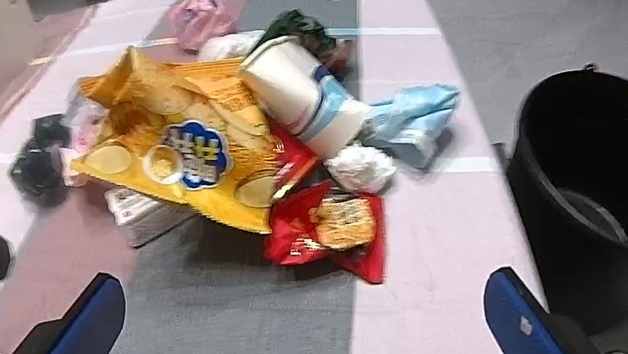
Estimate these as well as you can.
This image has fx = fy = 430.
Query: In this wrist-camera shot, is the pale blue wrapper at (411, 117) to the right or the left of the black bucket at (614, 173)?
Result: left
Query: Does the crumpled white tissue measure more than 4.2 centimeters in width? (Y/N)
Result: N
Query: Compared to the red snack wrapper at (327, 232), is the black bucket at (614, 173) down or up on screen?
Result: up
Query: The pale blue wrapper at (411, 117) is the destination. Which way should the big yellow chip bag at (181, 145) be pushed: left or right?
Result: right
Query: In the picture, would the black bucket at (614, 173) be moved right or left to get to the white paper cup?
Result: left
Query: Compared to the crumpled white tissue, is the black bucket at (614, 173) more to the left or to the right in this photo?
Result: right
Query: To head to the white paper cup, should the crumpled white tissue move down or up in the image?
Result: up
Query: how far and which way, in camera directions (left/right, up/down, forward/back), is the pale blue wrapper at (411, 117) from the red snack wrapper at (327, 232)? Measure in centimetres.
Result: 6.3 centimeters right, 7.5 centimeters up and 4.2 centimeters forward
